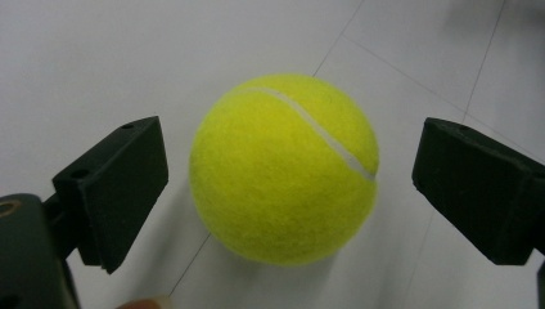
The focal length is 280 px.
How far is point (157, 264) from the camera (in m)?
0.11
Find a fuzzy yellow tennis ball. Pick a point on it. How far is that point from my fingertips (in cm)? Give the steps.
Where the fingertips would meet: pixel (284, 142), depth ≈ 10.8 cm
Fuzzy yellow tennis ball: pixel (283, 169), depth ≈ 7.0 cm
Forward = object depth − fingertip depth = 7.0 − 10.8 = -3.8 cm
Right of the fingertips ≈ -0.2 cm
Down from the fingertips ≈ 0.8 cm
Total distance = √(forward² + right² + down²) = √((-3.8)² + (-0.2)² + 0.8²) = 3.9 cm
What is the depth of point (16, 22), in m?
0.13
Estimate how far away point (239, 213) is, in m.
0.07
